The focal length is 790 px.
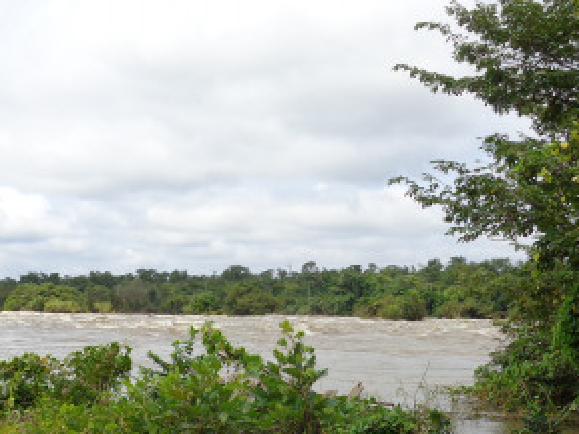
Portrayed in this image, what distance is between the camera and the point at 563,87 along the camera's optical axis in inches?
482

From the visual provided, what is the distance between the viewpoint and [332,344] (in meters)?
26.4

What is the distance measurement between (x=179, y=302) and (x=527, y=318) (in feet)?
150

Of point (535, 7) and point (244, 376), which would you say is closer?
point (244, 376)

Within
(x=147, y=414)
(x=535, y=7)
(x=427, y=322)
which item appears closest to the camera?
(x=147, y=414)

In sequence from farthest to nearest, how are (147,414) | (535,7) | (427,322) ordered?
(427,322), (535,7), (147,414)

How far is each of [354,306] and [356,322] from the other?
988 cm

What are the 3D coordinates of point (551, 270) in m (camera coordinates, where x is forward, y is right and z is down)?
(10.27, 3.26, 0.69)

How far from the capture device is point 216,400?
511 centimetres

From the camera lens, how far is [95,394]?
7635 mm

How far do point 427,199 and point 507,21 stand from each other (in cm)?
319

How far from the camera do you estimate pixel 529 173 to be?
410 inches

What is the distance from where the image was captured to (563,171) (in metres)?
9.12

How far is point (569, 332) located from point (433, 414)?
115 inches

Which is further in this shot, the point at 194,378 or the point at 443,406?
the point at 443,406

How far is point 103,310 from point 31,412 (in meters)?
48.1

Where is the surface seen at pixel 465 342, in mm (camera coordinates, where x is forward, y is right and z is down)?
(28889, 6249, 4569)

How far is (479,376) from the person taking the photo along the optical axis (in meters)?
15.0

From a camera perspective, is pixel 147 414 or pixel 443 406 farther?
pixel 443 406

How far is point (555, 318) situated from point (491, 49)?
441cm

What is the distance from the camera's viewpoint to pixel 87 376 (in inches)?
309

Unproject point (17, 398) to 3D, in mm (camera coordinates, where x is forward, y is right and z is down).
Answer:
(7950, -2880, 1924)

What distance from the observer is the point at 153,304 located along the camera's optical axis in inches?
2297
